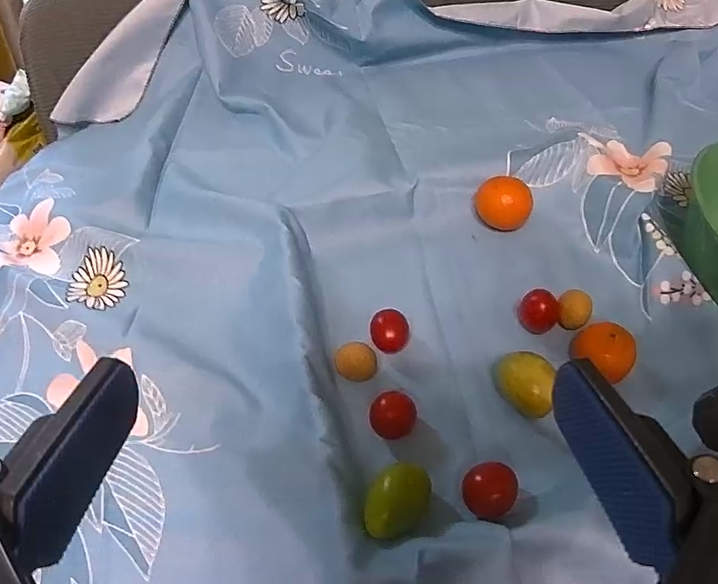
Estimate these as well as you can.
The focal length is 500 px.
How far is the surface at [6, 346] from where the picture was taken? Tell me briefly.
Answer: Measured from the camera, the surface at [6, 346] is 331 mm away.
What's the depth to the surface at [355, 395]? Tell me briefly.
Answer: The surface at [355, 395] is at a depth of 313 mm.
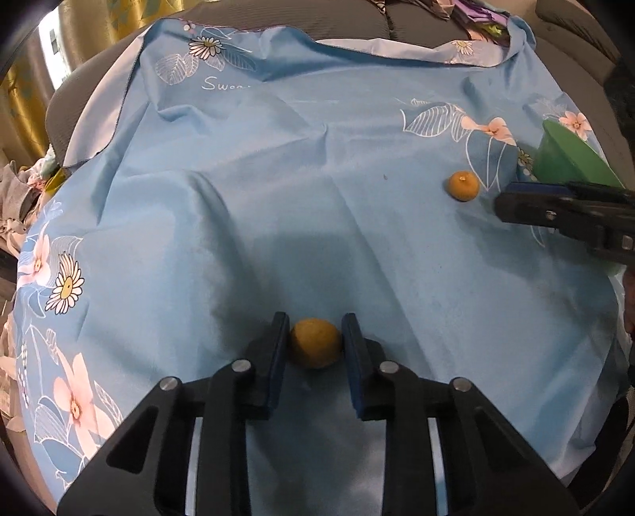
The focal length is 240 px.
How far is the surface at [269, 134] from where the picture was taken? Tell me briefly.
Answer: Measured from the camera, the surface at [269, 134] is 171 mm away.
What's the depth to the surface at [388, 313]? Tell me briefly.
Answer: The surface at [388, 313] is at a depth of 133 mm.
